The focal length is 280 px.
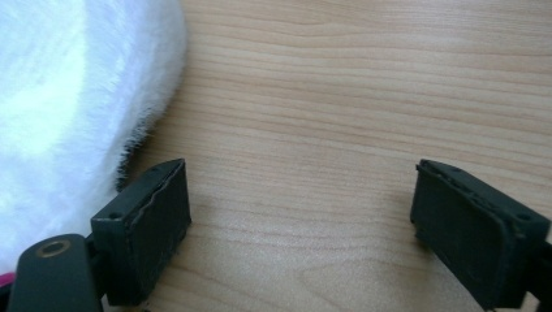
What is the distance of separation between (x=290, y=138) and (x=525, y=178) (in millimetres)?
100

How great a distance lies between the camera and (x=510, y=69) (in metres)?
0.141

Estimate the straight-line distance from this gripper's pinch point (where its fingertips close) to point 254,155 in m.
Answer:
0.030

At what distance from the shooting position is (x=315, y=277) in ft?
0.364

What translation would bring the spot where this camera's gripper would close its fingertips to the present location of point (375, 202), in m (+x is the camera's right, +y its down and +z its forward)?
(0.034, 0.013, 0.009)

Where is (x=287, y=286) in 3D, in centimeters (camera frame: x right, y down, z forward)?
(0.5, 5.1, 11.0)

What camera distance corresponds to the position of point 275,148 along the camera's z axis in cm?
13.5

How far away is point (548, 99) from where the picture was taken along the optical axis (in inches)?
5.21

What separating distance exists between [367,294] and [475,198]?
0.059 m

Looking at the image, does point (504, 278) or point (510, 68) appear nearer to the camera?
point (504, 278)

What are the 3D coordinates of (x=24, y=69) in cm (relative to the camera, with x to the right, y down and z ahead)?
(-13.1, -4.5, 14.6)

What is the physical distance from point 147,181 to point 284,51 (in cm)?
10.9

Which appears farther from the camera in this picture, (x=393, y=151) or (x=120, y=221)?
(x=393, y=151)

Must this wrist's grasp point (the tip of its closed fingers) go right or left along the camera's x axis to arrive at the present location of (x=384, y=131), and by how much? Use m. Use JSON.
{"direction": "right", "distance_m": 0.042}

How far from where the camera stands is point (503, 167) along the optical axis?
119mm

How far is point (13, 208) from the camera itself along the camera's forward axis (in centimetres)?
10.9

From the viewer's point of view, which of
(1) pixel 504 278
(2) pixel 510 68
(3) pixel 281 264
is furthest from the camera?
(2) pixel 510 68

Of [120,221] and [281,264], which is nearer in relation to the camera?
[120,221]

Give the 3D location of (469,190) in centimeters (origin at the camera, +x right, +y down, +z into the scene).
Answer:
(4.8, 0.9, 6.9)

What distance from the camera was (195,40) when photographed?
0.537 feet

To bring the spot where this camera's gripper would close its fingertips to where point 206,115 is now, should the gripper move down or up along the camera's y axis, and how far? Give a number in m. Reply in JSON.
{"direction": "up", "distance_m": 0.027}

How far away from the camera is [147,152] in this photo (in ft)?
0.446

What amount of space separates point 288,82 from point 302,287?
97 mm

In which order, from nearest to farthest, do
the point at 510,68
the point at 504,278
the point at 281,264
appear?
the point at 504,278 → the point at 281,264 → the point at 510,68

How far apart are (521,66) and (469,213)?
0.122m

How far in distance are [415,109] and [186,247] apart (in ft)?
0.400

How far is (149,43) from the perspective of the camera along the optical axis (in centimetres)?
12.2
